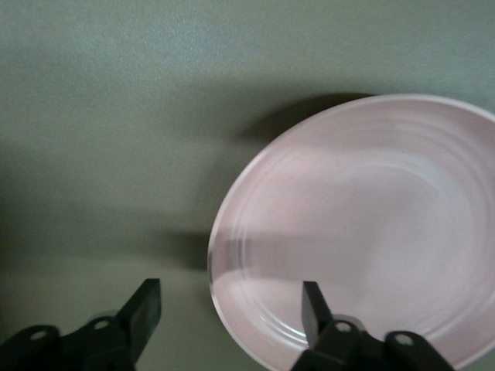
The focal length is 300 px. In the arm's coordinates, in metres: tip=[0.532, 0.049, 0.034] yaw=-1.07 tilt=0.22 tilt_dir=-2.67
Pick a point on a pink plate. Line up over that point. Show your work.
Pink plate: pixel (363, 225)
Spot straight below the gripper: (233, 276)
Offset right in the image ≈ 0.083 m
Offset up in the image ≈ 0.029 m
Image right, in the arm's axes = (cos(yaw), sin(yaw)) = (cos(-1.07), sin(-1.07)) = (0.480, -0.877)
Image up, in the arm's axes = (-sin(yaw), cos(yaw)) = (0.877, 0.480)
Move = offset right · image right + offset up · image up = 0.083 · (0.480, -0.877) + 0.029 · (0.877, 0.480) = (0.065, -0.059) m
Target = tip + move = (0.532, 0.049) + (0.065, -0.059) = (0.597, -0.010) m
Length of the move = √(0.065² + (-0.059)²) = 0.088 m
Lined up before moving (within 0.02 m)? 0.088 ≥ 0.02, so no
